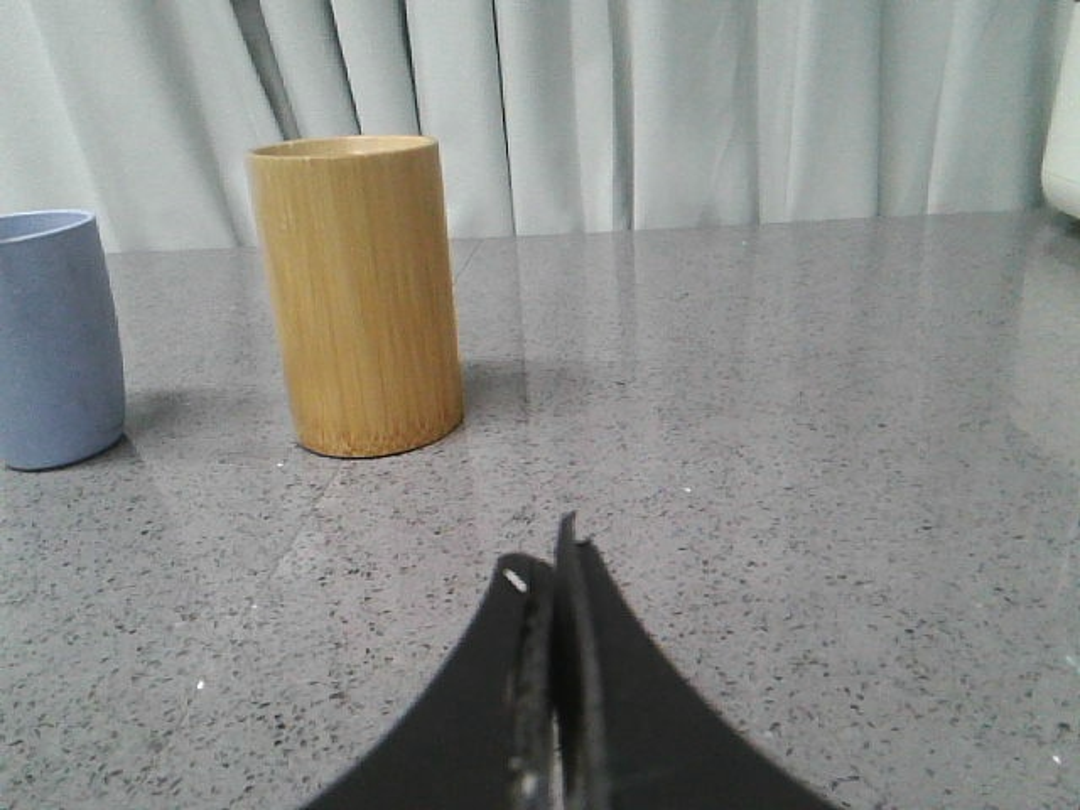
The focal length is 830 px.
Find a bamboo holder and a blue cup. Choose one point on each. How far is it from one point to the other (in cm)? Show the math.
Bamboo holder: pixel (350, 215), depth ≈ 32.7 cm
Blue cup: pixel (61, 363), depth ≈ 36.1 cm
Offset across the image ≈ 14.3 cm
Depth offset = 36.1 - 32.7 = 3.4 cm
Distance = sqrt(offset across the image^2 + depth offset^2) = sqrt(14.3^2 + 3.4^2) = 14.7 cm
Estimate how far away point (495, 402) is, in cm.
41.9
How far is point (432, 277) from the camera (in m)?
0.358
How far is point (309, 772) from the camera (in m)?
0.212
